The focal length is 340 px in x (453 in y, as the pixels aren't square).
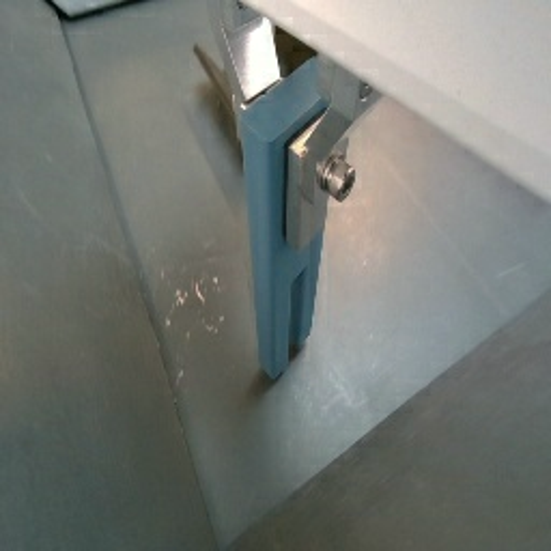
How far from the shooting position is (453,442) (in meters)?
0.186

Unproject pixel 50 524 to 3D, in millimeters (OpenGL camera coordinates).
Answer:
(-95, -81, -144)

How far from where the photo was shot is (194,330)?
256 millimetres

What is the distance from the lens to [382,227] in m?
0.301

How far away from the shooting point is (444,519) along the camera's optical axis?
15.3 cm

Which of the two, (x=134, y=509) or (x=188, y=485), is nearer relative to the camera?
(x=134, y=509)

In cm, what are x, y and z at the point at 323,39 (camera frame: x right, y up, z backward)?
(1.3, 4.3, -8.1)

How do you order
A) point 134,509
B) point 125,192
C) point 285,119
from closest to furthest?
point 285,119, point 134,509, point 125,192

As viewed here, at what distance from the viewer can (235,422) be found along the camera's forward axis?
0.228 m

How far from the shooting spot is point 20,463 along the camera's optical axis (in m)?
0.148

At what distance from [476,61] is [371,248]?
23.5cm

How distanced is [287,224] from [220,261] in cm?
14.7

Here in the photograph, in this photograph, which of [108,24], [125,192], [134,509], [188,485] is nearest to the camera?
[134,509]

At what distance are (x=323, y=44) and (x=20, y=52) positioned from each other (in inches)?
14.69

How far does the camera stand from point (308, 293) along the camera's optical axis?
209mm

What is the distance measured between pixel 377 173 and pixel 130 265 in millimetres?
236

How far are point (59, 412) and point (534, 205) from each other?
40.1cm

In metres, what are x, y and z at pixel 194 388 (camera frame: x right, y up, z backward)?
(-0.053, -0.060, -0.238)

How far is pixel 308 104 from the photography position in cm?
12.6

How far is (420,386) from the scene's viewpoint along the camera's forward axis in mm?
240

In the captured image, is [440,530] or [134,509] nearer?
[440,530]
